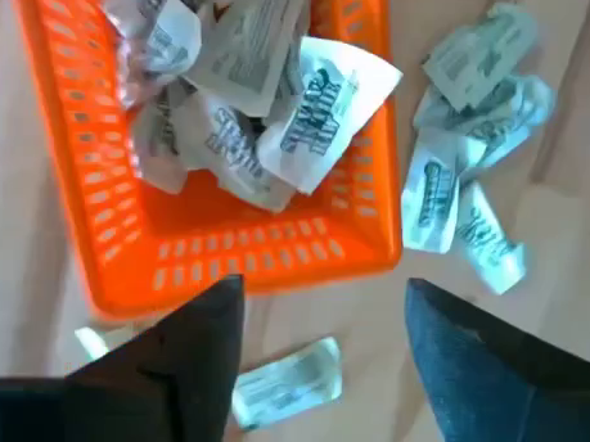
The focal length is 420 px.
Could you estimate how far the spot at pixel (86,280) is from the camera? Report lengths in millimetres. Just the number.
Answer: 136
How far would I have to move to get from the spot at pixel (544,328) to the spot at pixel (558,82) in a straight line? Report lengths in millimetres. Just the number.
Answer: 143
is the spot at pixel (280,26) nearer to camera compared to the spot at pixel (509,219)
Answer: Yes
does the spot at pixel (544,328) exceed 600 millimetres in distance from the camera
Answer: No
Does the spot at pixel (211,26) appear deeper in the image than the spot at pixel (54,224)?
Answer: No
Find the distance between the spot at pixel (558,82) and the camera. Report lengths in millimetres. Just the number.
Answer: 221
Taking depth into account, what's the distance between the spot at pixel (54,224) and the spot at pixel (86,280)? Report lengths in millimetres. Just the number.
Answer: 64
